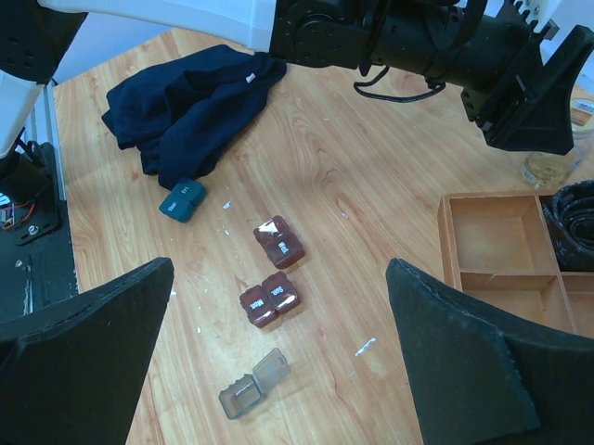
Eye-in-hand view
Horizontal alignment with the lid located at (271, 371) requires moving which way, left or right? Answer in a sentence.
Relative to the gripper, the lid located at (271, 371) is on the left.
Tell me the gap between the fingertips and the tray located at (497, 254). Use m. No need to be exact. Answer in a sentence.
The gap between the jaw tips and the tray located at (497, 254) is about 0.32 metres.
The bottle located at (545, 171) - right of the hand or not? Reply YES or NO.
YES
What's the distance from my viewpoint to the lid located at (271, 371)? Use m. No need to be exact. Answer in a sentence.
Judging by eye, the lid located at (271, 371) is 0.36 metres from the camera.
